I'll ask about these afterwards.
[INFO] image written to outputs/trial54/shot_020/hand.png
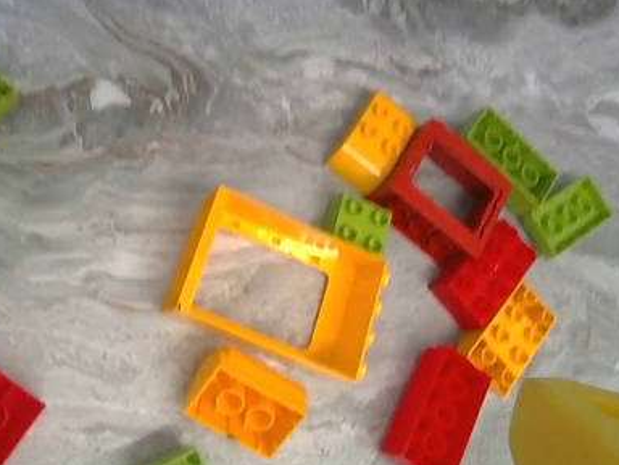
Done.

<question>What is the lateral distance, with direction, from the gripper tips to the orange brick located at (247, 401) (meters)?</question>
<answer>right by 0.009</answer>
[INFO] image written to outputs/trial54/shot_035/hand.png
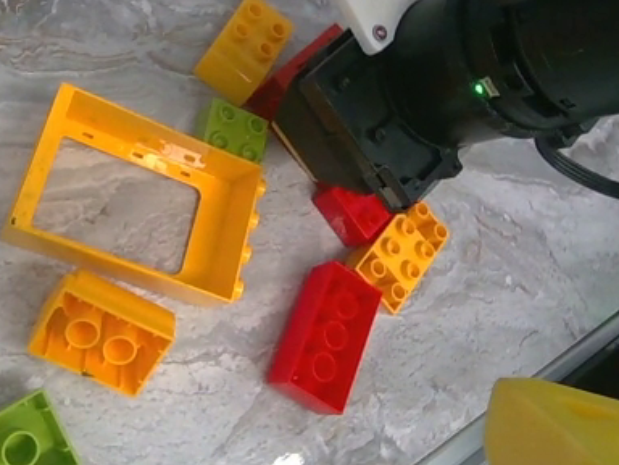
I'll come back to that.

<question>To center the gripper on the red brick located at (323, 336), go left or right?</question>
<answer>right</answer>
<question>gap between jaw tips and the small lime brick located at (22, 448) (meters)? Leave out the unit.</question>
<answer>0.164</answer>
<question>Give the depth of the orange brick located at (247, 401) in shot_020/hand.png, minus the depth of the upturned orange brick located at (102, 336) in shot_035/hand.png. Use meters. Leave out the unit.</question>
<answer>0.047</answer>
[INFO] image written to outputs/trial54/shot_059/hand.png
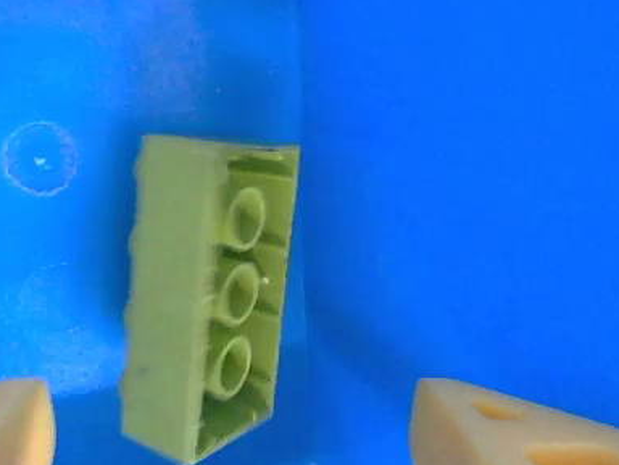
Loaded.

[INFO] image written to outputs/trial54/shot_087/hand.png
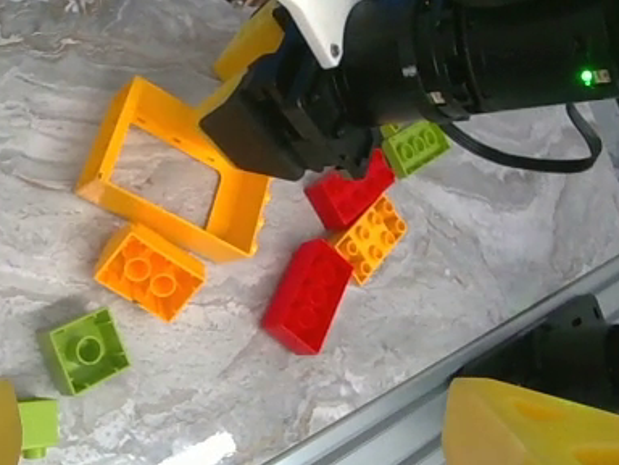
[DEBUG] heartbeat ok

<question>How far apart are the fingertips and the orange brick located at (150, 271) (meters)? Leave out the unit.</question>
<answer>0.231</answer>
